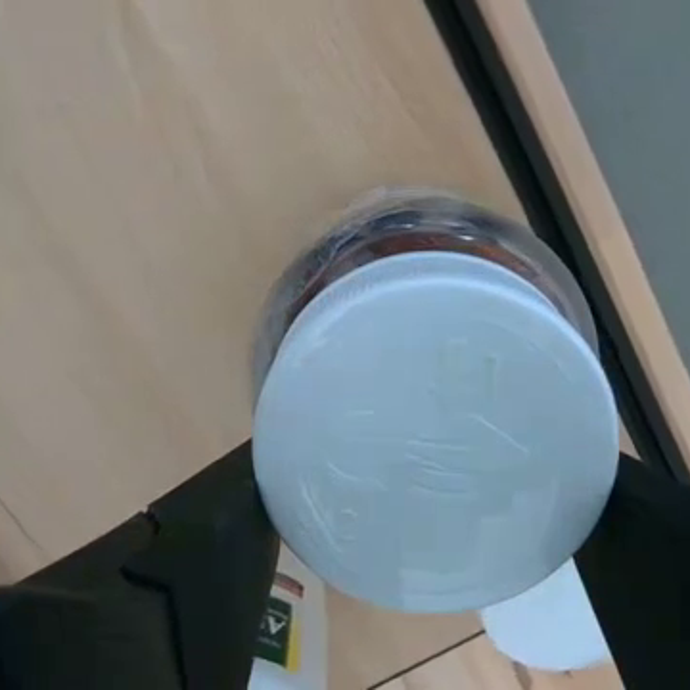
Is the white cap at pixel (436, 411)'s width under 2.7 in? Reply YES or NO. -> YES.
